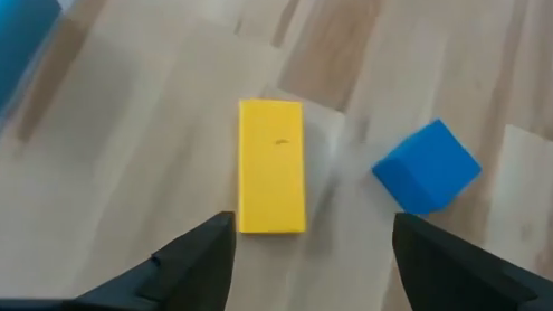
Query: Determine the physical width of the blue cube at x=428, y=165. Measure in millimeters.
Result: approximately 39 millimetres
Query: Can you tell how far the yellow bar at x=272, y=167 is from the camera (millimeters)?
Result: approximately 162 millimetres
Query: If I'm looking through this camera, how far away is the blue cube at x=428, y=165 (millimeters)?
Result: approximately 158 millimetres
